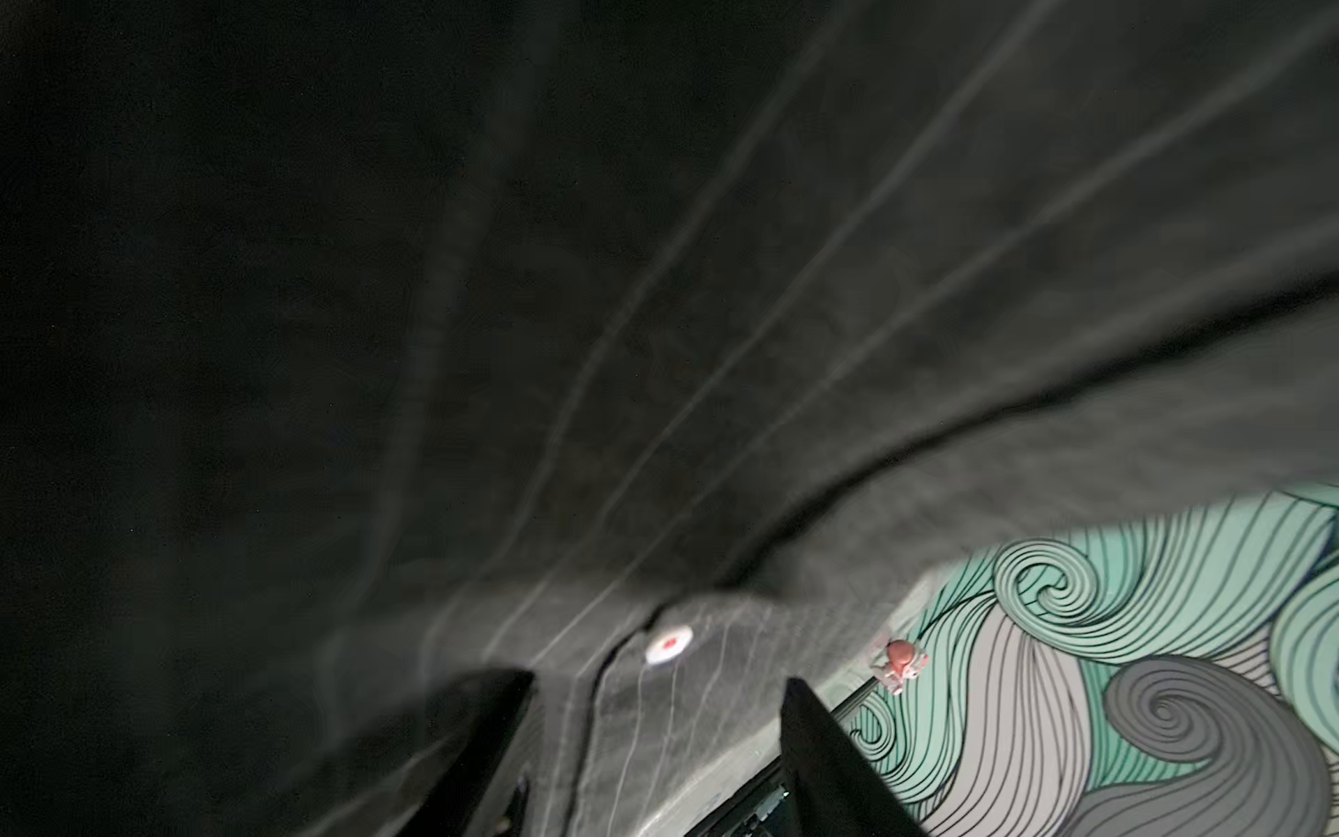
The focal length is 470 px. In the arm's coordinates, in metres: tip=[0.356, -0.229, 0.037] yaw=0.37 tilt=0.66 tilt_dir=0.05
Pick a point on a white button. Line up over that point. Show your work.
White button: pixel (676, 637)
Going straight down, the gripper lands at: (619, 646)
Error right in the picture: about 0.014 m
Error up in the picture: about -0.010 m
Picture right, in the arm's axes = (cos(yaw), sin(yaw)) = (cos(0.37), sin(0.37)) = (0.932, 0.362)
Picture up, in the arm's axes = (-sin(yaw), cos(yaw)) = (-0.362, 0.932)
Move = error right * picture right + error up * picture up = 0.014 * (0.932, 0.362) + (-0.010) * (-0.362, 0.932) = (0.017, -0.004) m
New position = tip + move = (0.356, -0.229) + (0.017, -0.004) = (0.373, -0.233) m
Distance to move = sqrt(0.017^2 + (-0.004)^2) = 0.017 m
Lined up before moving (within 0.02 m)? 0.017 < 0.02, so yes
